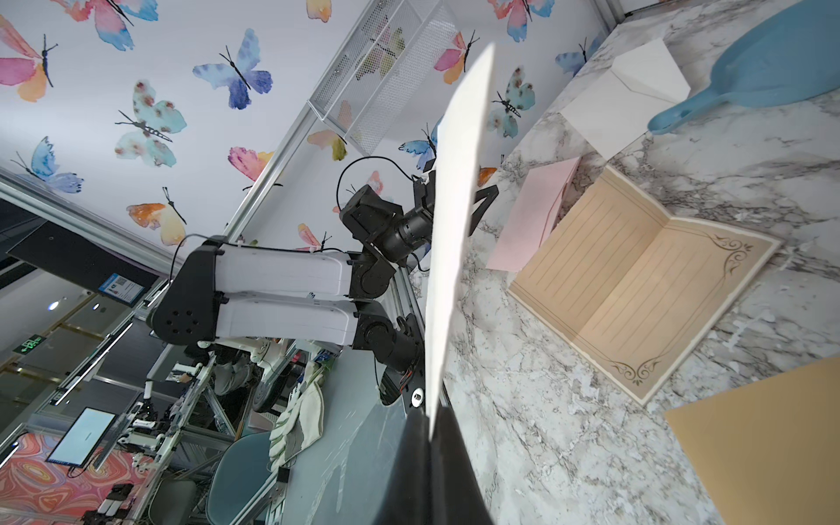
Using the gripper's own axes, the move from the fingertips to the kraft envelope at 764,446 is 251 mm right, 123 mm down and 76 mm forward.
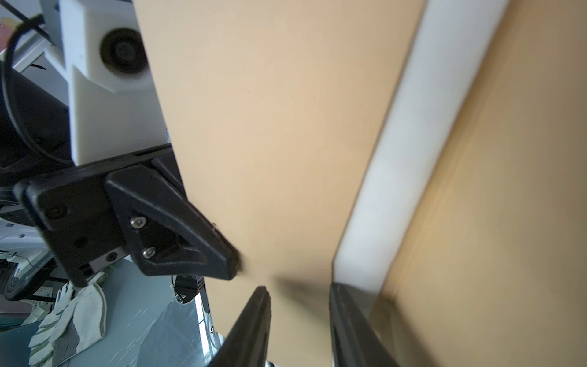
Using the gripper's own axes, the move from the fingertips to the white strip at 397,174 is 26 mm right, 65 mm up and 13 mm back.
